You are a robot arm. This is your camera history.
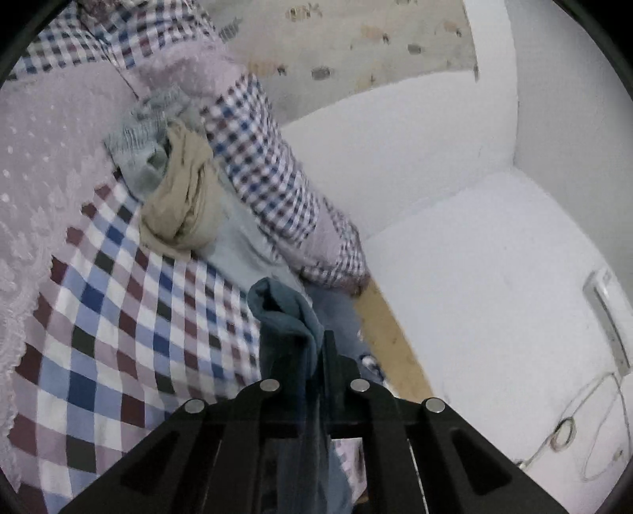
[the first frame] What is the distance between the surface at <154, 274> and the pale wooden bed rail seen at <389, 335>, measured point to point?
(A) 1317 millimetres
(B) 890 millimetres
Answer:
A
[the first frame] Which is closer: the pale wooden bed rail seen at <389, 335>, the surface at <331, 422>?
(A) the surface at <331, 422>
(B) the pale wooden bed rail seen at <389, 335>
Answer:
A
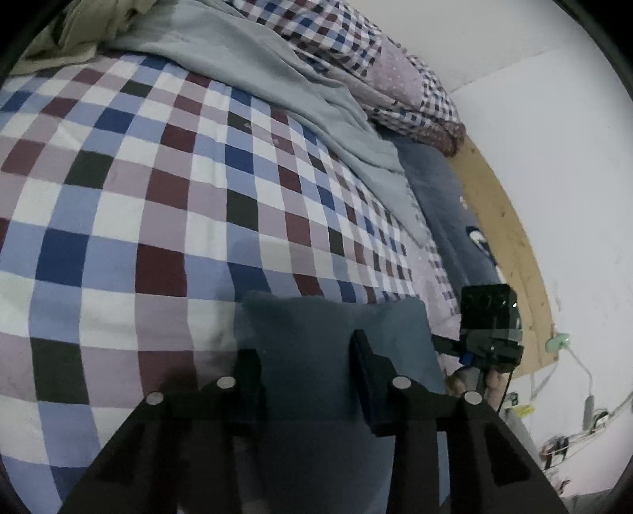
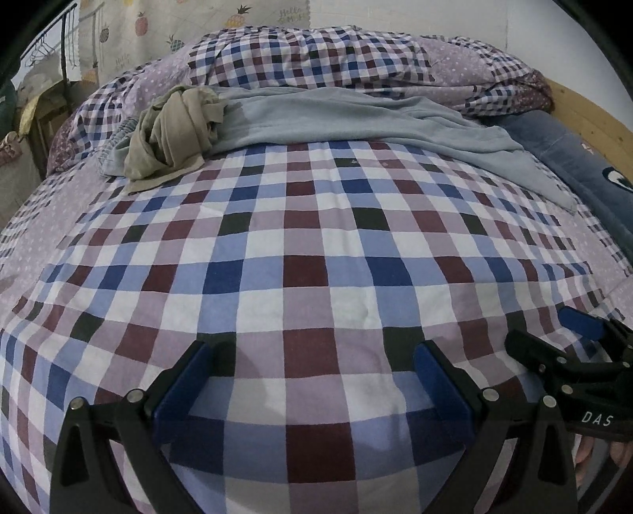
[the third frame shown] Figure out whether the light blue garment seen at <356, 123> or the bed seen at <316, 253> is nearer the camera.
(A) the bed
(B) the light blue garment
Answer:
A
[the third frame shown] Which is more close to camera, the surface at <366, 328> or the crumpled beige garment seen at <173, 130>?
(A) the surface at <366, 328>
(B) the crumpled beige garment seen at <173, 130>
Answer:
A
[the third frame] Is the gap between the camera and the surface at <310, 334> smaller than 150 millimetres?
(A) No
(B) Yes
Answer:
B
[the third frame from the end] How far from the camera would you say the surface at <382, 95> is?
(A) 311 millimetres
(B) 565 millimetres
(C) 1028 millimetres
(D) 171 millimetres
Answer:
C
